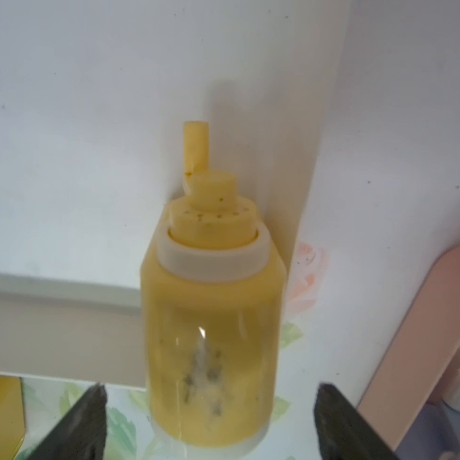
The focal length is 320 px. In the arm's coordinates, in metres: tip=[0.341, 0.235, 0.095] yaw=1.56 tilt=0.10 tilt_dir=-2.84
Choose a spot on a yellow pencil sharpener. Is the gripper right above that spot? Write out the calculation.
Yellow pencil sharpener: pixel (209, 315)
Spot straight below the gripper: (213, 396)
Offset right in the image ≈ 0.000 m
Offset up in the image ≈ 0.029 m
Image right, in the arm's axes = (cos(yaw), sin(yaw)) = (cos(1.56), sin(1.56)) = (0.011, 1.000)
Image up, in the arm's axes = (-sin(yaw), cos(yaw)) = (-1.000, 0.011)
Move = offset right × image right + offset up × image up = 0.000 × (0.011, 1.000) + 0.029 × (-1.000, 0.011) = (-0.029, 0.000) m
Target = tip + move = (0.341, 0.235) + (-0.029, 0.000) = (0.312, 0.235) m
Distance to move = √((-0.029)² + 0.000²) = 0.029 m
Lined up (within 0.02 m)? 0.029 ≥ 0.02, so no
